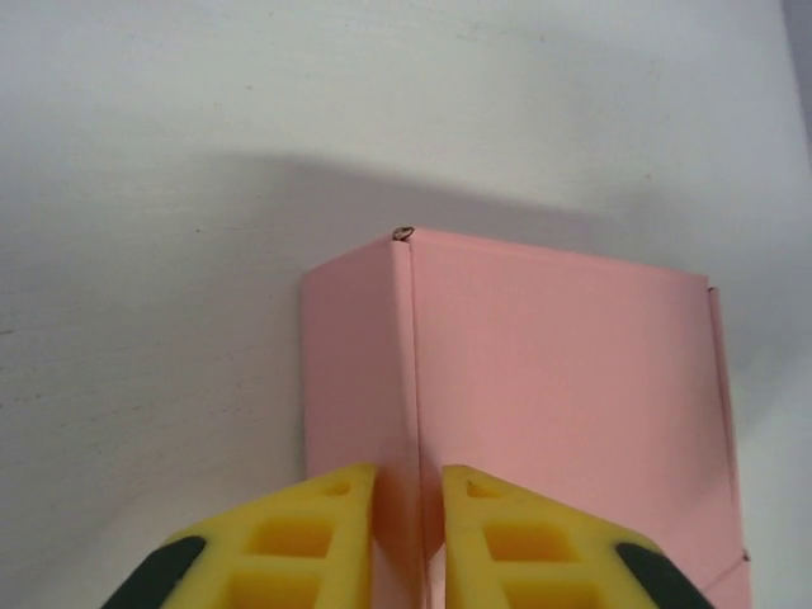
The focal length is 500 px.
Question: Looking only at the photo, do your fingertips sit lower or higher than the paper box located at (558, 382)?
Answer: Lower.

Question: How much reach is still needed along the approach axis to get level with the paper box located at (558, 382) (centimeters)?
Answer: 3.1 cm.

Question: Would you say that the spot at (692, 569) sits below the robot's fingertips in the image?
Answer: Yes.

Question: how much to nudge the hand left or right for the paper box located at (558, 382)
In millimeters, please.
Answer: 35 mm right.

